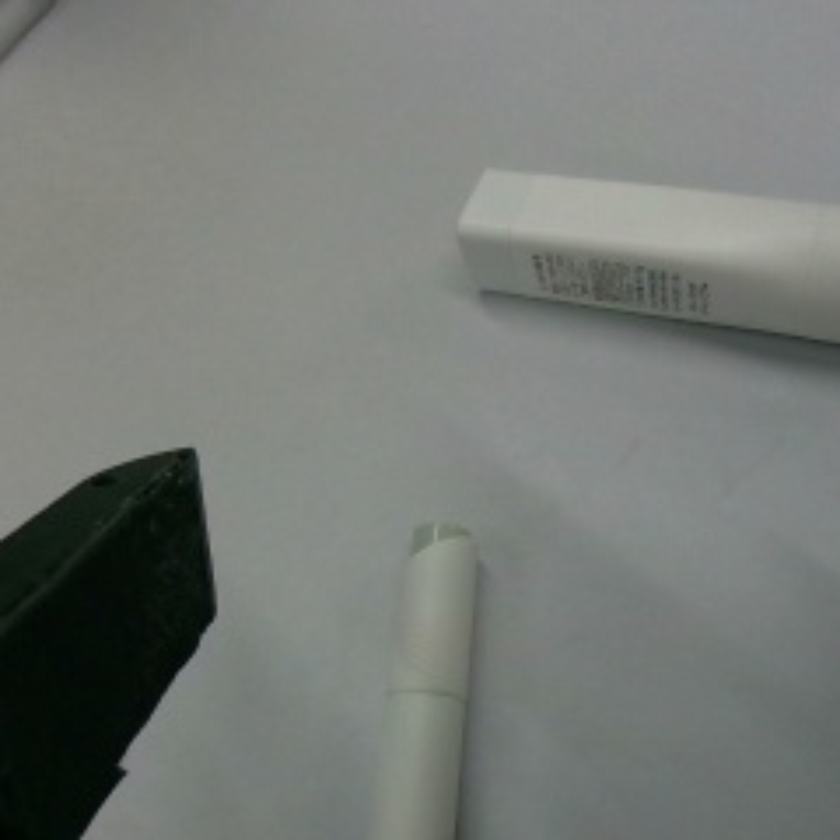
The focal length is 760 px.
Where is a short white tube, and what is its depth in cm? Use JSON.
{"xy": [712, 264], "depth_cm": 13.5}
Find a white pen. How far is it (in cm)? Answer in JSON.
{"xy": [435, 670], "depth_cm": 11.9}
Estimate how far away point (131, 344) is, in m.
0.179
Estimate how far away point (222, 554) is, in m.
0.145
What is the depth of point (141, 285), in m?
0.189
